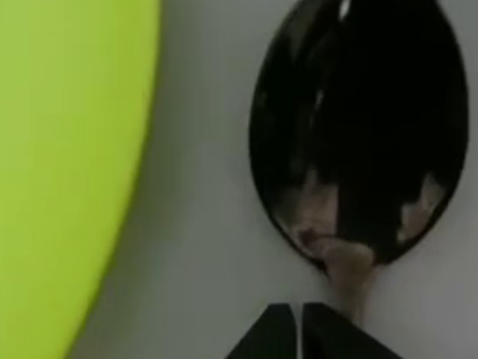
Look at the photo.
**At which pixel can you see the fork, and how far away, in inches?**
Fork not found

